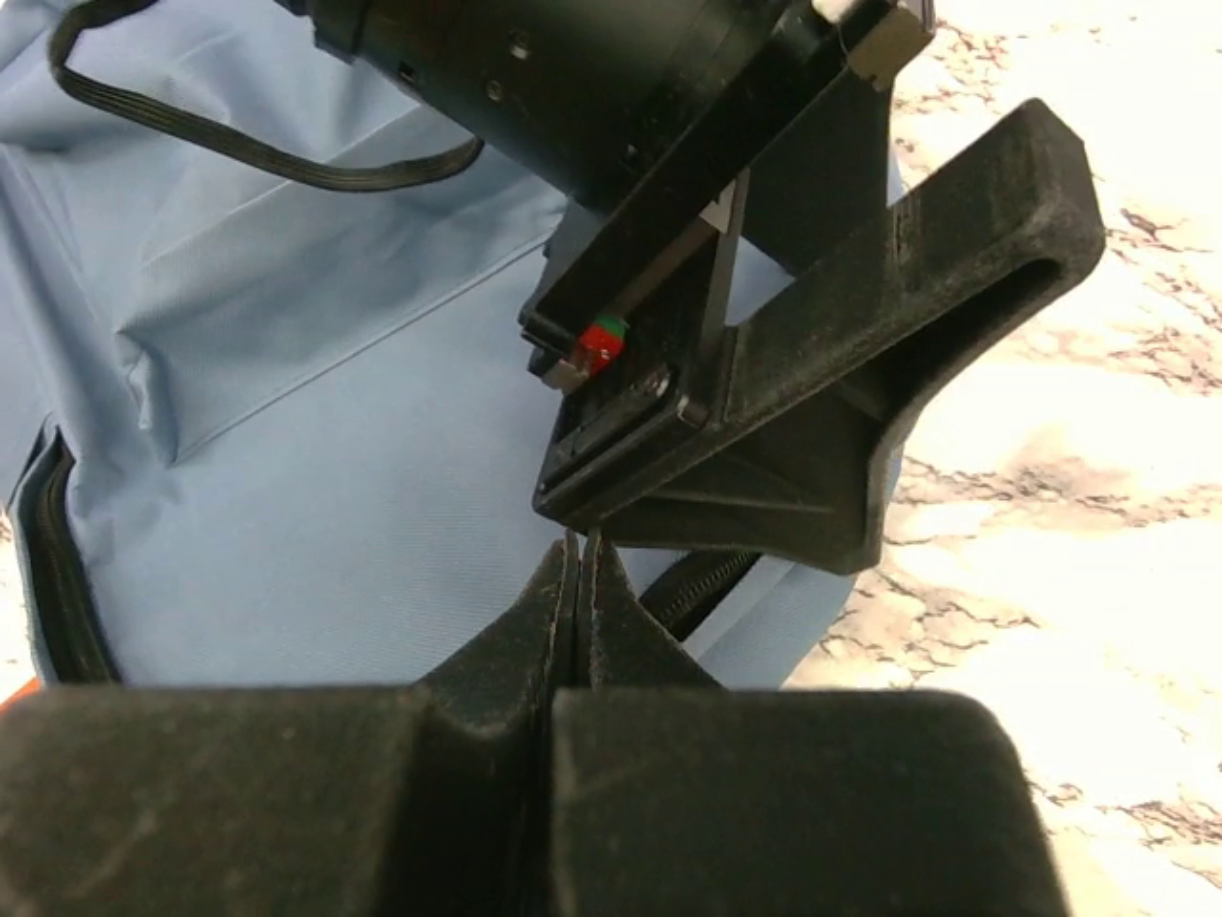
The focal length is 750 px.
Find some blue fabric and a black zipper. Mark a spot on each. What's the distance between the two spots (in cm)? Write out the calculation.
Blue fabric: pixel (277, 373), depth ≈ 28.3 cm
Black zipper: pixel (694, 587), depth ≈ 22.3 cm
Gap across the image ≈ 16.7 cm
Depth gap = 28.3 − 22.3 = 6.0 cm
Distance = √(gap across the image² + depth gap²) = √(16.7² + 6.0²) = 17.7 cm
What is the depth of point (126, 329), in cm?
26.9
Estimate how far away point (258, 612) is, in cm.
26.4
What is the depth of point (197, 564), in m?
0.275
